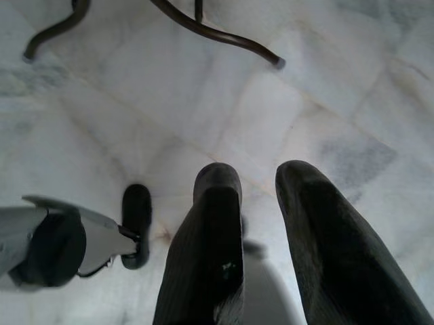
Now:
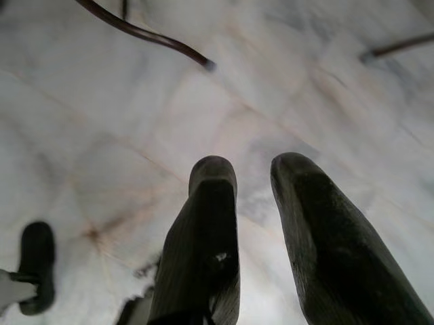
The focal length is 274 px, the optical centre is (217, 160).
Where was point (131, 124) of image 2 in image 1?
[200, 127]
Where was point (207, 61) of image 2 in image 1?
[278, 59]
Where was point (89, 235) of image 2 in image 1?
[163, 237]
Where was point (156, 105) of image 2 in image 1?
[224, 107]
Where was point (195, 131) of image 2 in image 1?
[265, 133]
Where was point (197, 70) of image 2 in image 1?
[266, 68]
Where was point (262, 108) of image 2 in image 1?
[335, 107]
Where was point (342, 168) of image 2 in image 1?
[423, 172]
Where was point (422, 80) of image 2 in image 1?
out of view
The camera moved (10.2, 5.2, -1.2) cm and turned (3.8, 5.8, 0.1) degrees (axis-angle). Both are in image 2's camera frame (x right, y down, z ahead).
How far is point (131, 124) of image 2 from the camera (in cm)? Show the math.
In image 1: (200, 127)
Lens distortion: small
With the camera's turn undone = (200, 127) rotated by (-3.8, -5.8, -0.1) degrees = (172, 145)
Shift in x = 172 - 131 = 41 px
Pixels from centre = 172 - 217 = -45 px
Depth = (focal length * move right - pixels from centre * move ahead) / shift = (274 * 10.2 - (-45) * (-1.2)) / 41 = (2794.8 - 54) / 41 = 2740.8 / 41 = 66.8 cm
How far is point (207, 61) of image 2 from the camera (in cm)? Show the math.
In image 1: (278, 59)
Lens distortion: small
With the camera's turn undone = (278, 59) rotated by (-3.8, -5.8, -0.1) degrees = (248, 81)
Shift in x = 248 - 207 = 41 px
Pixels from centre = 248 - 217 = 31 px
Depth = (focal length * move right - pixels from centre * move ahead) / shift = (274 * 10.2 - 31 * (-1.2)) / 41 = (2794.8 - (-37.2)) / 41 = 2832 / 41 = 69.1 cm
